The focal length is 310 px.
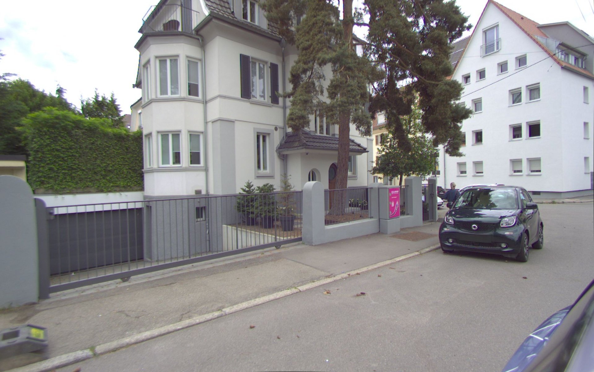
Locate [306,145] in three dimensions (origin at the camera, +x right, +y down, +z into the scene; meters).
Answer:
(0.58, -1.50, 13.01)

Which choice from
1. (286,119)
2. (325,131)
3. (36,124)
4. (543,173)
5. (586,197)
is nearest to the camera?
(286,119)

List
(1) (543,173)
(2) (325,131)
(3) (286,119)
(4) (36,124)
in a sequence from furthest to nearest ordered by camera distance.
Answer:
(1) (543,173), (2) (325,131), (4) (36,124), (3) (286,119)

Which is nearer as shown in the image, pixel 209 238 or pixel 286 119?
pixel 286 119

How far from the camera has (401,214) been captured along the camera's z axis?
10.9 m

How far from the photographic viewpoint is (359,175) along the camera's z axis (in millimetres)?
18677

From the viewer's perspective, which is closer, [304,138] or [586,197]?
[304,138]

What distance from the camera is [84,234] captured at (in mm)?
13215

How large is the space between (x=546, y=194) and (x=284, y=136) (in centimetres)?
2225

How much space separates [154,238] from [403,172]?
41.1ft

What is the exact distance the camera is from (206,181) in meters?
13.4

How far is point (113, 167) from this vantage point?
14.1 meters

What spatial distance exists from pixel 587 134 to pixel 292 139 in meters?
27.0

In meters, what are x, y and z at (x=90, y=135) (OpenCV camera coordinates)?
(-8.91, -1.99, 13.52)

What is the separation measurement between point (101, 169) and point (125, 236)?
10.3 ft

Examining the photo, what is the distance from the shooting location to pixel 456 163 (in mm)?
30477

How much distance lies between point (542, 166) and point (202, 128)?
1022 inches

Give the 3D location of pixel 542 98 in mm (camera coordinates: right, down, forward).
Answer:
(19309, -6249, 23729)

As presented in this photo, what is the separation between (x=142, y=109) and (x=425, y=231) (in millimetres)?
12651

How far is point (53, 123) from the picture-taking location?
12.9m

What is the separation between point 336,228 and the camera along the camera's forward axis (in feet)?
26.9

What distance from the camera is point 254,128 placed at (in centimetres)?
1366

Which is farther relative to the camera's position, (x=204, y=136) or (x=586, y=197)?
(x=586, y=197)
